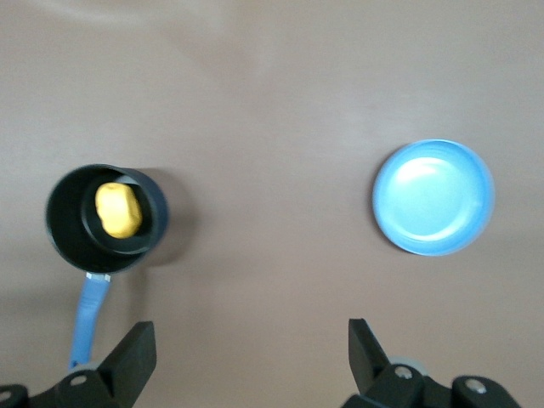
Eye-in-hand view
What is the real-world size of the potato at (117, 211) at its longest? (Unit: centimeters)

9 centimeters.

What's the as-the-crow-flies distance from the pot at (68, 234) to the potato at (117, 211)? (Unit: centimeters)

10 centimeters.

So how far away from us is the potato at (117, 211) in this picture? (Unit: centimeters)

53 centimeters.

